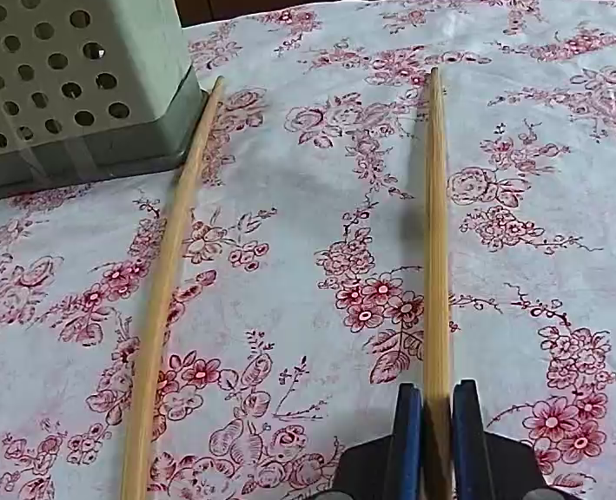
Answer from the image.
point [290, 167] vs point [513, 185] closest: Point [513, 185]
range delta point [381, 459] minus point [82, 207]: -122 millimeters
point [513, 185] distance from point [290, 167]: 82 millimeters
